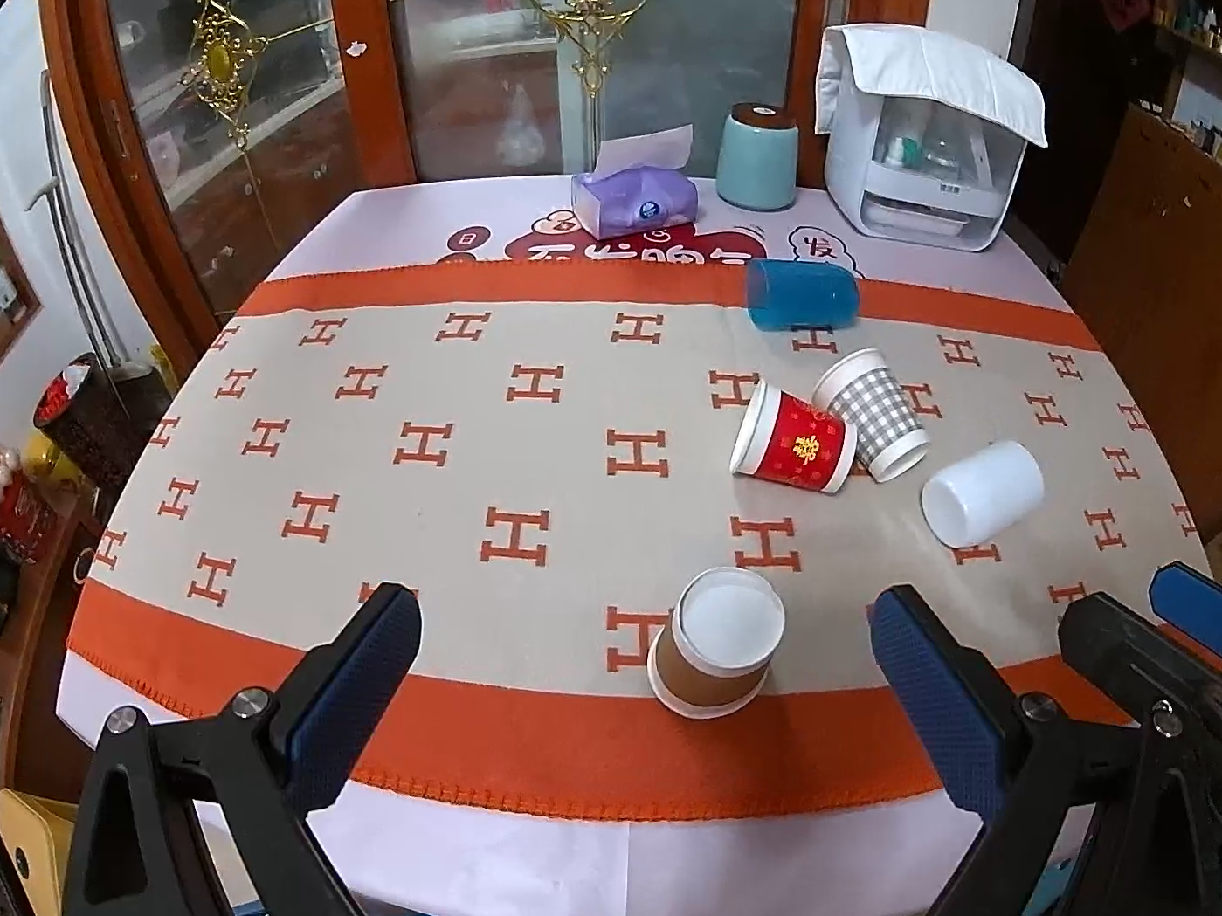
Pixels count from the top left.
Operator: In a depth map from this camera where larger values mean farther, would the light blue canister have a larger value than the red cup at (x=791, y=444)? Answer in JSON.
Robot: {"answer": "yes"}
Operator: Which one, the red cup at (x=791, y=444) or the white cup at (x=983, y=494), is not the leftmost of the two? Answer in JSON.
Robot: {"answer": "the white cup"}
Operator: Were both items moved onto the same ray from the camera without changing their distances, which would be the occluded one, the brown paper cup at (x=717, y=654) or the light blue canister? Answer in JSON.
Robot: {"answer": "the light blue canister"}
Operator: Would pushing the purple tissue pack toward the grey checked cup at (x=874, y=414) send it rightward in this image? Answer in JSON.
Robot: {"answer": "yes"}
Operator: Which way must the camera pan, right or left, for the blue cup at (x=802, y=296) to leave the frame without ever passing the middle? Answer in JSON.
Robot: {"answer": "left"}
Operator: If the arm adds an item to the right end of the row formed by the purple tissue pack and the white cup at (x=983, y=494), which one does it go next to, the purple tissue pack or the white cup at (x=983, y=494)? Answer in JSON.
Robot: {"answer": "the white cup"}
